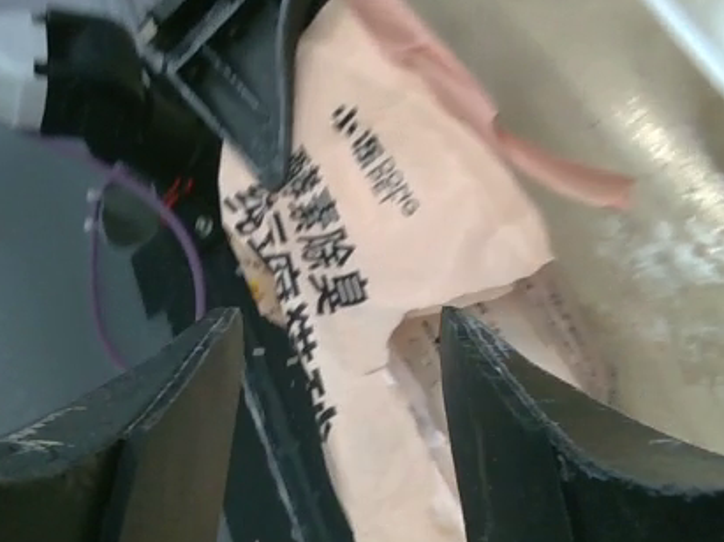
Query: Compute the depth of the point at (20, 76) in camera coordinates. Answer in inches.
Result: 16.6
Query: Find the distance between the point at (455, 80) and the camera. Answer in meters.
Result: 0.277
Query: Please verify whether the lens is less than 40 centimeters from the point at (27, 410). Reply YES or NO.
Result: NO
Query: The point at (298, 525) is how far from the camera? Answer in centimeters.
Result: 42.3
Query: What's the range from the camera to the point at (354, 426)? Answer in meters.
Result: 0.248
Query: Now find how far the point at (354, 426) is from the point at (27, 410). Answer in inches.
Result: 17.4
